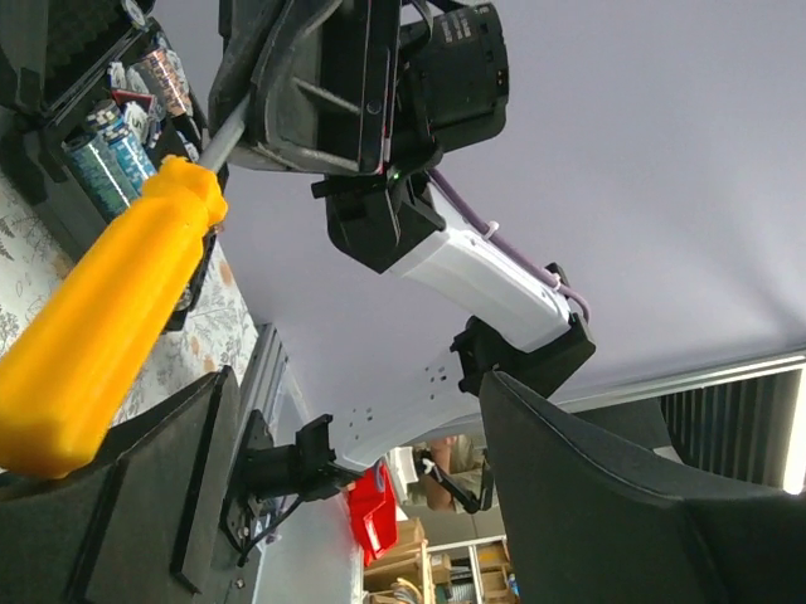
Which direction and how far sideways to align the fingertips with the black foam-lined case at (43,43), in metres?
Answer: Left: 0.203 m.
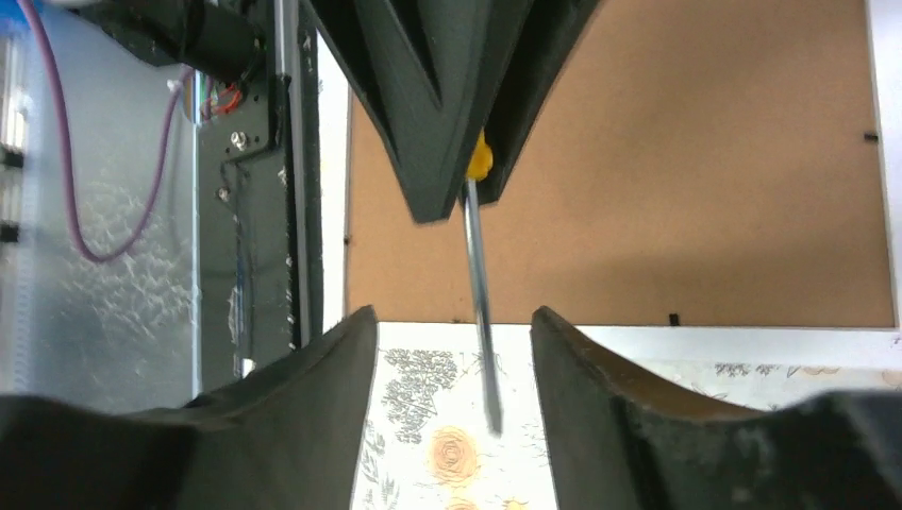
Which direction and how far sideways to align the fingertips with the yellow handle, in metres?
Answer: Right: 0.008 m.
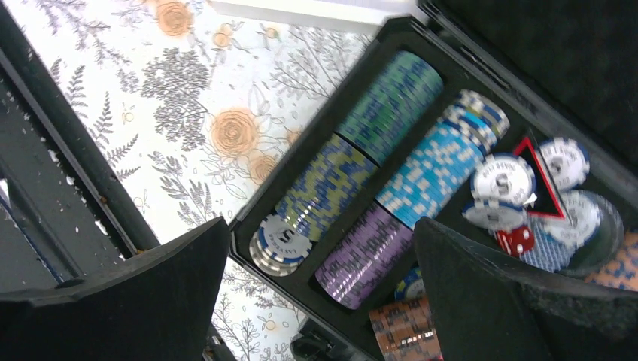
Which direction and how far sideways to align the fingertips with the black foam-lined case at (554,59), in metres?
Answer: Right: 0.151 m.
